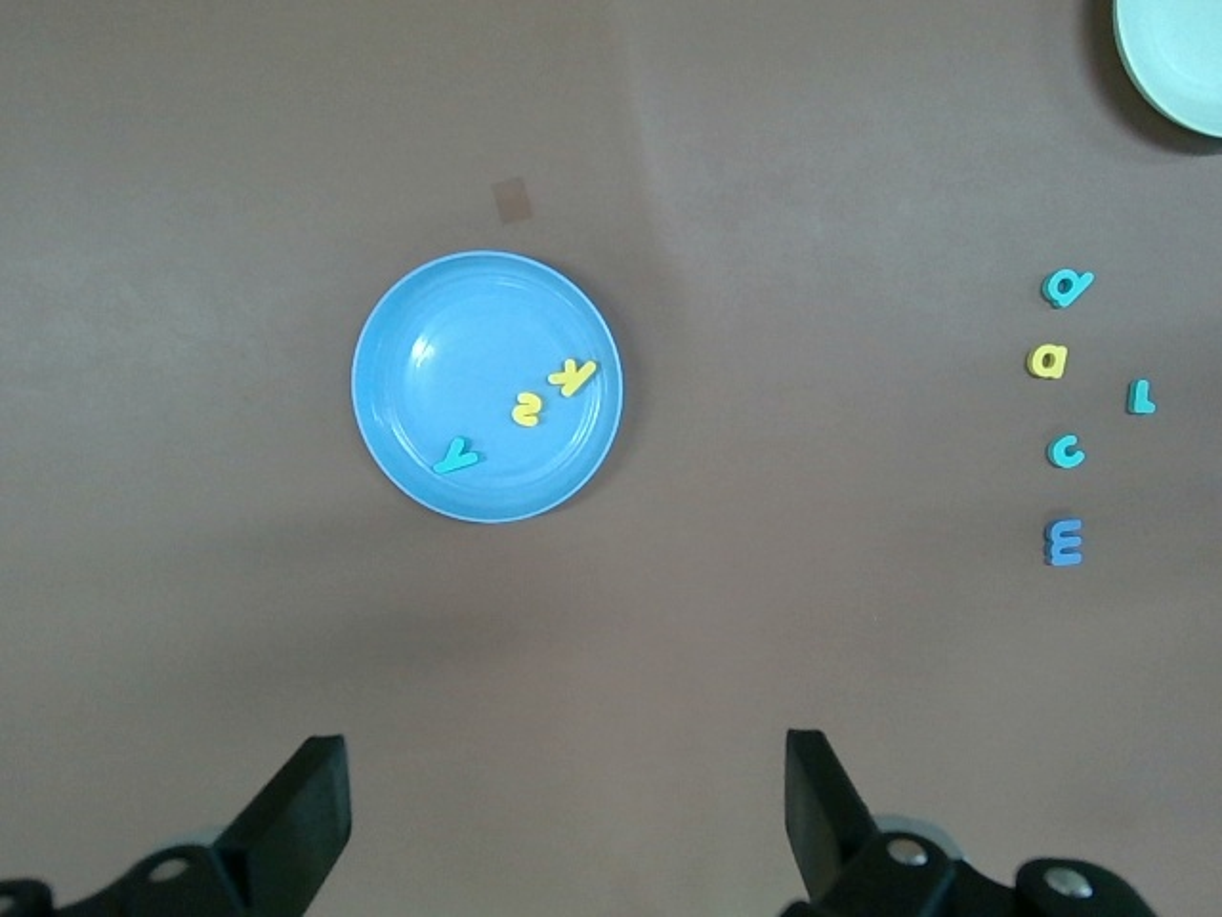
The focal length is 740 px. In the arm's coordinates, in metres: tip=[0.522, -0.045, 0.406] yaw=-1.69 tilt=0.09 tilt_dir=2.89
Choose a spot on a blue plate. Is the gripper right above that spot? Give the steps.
Blue plate: pixel (485, 367)
Going straight down, the gripper lands at: (610, 451)
Gap right in the image ≈ -0.092 m
Gap up in the image ≈ 0.068 m
Image right, in the arm's axes = (cos(yaw), sin(yaw)) = (cos(-1.69), sin(-1.69)) = (-0.119, -0.993)
Image up, in the arm's axes = (-sin(yaw), cos(yaw)) = (0.993, -0.119)
Move = gap right × image right + gap up × image up = -0.092 × (-0.119, -0.993) + 0.068 × (0.993, -0.119) = (0.078, 0.083) m
New position = tip + move = (0.522, -0.045) + (0.078, 0.083) = (0.600, 0.038) m
Distance to move = √(0.078² + 0.083²) = 0.114 m
Lined up (within 0.02 m)? 0.114 ≥ 0.02, so no
